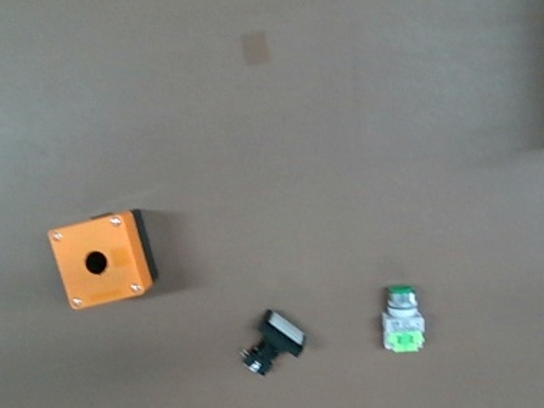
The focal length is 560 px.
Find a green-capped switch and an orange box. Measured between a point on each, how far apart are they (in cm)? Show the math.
Green-capped switch: pixel (404, 323), depth ≈ 55.4 cm
Orange box: pixel (104, 259), depth ≈ 51.7 cm
Gap in the image plane ≈ 29.4 cm
Depth gap = 55.4 - 51.7 = 3.7 cm
Straight-line distance = √(gap in the image plane² + depth gap²) = √(29.4² + 3.7²) = 29.6 cm
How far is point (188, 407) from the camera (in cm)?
60.1
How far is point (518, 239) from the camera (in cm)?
56.6
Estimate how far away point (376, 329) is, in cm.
58.4
